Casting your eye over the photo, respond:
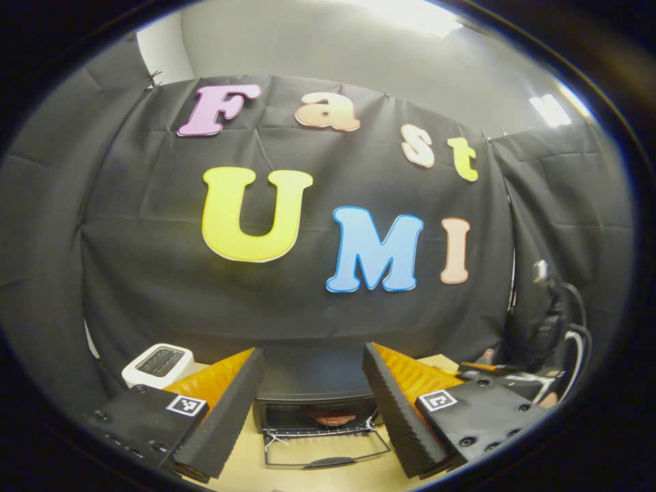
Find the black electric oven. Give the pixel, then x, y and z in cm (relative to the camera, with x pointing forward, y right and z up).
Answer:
(309, 393), at (33.4, -2.8, -32.5)

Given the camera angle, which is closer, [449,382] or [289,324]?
[449,382]

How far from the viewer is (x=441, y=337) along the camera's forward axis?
2.601ft

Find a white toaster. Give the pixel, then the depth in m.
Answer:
[157,363], 0.331 m

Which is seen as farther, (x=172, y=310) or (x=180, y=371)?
(x=172, y=310)

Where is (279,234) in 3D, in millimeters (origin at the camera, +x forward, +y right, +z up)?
(645, -147, 41)

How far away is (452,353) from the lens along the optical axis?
0.79 m

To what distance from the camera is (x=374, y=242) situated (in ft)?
2.40

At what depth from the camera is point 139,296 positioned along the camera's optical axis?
49.9 cm

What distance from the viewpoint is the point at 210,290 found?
575 millimetres

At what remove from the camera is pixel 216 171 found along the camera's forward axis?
609 mm

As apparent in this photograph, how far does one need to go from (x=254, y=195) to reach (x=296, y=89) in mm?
603

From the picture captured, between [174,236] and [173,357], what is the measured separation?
408 mm

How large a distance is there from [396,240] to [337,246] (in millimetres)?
223

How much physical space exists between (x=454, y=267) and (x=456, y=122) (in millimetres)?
970

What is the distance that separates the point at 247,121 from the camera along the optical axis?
652mm

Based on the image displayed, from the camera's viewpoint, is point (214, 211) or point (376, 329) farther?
point (376, 329)

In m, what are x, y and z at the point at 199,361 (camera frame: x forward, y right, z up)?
(0.552, -0.430, -0.453)

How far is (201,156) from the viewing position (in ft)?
1.96
